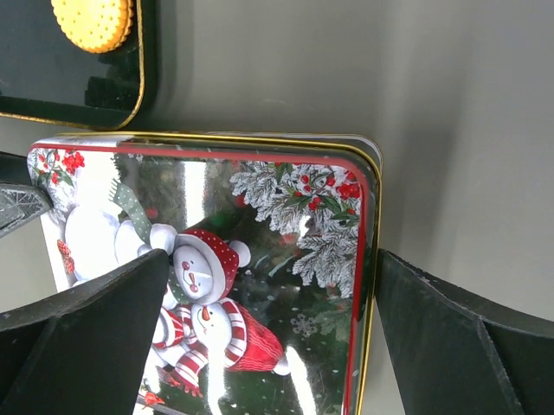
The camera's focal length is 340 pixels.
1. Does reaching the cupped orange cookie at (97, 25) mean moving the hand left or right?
Left.
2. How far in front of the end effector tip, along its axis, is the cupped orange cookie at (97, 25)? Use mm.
111 mm.
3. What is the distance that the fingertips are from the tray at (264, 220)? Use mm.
27 mm.
